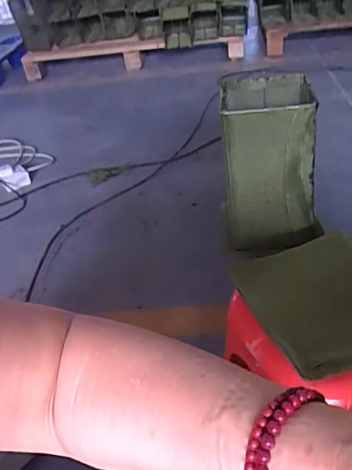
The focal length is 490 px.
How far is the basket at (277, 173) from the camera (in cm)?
84.2
